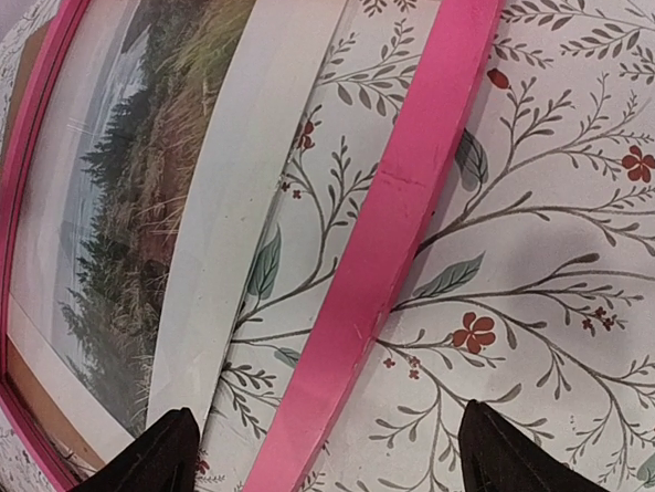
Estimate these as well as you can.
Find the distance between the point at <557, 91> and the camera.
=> 11.6 centimetres
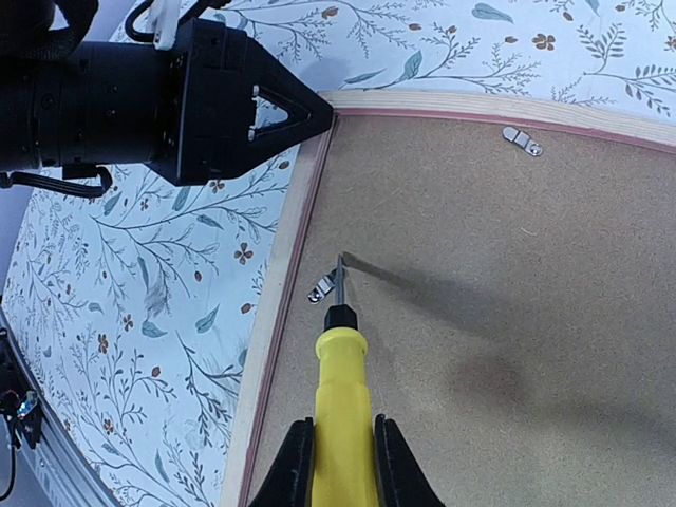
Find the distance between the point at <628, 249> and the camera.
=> 13.6 centimetres
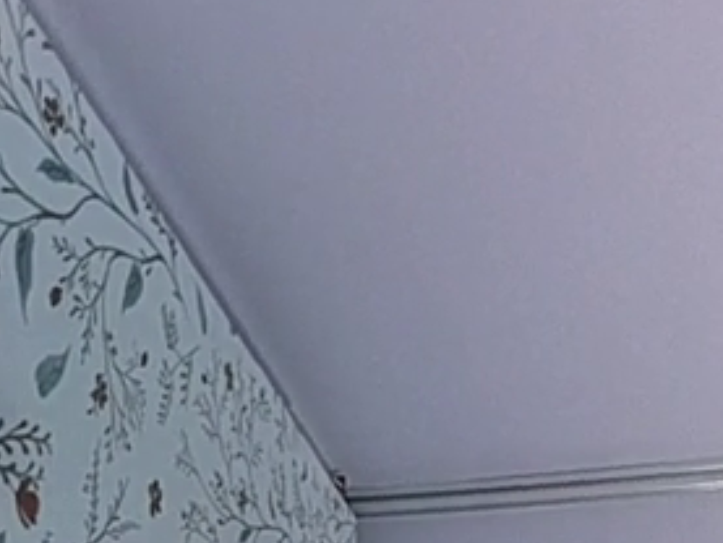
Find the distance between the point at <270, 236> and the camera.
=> 51.8 centimetres
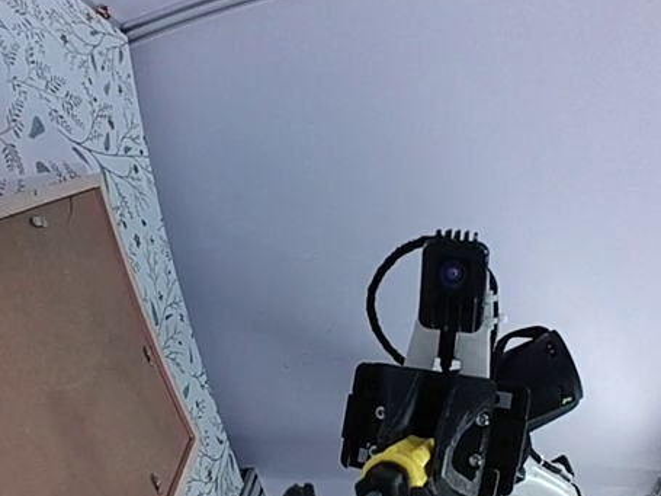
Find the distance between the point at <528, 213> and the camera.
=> 70.8 centimetres
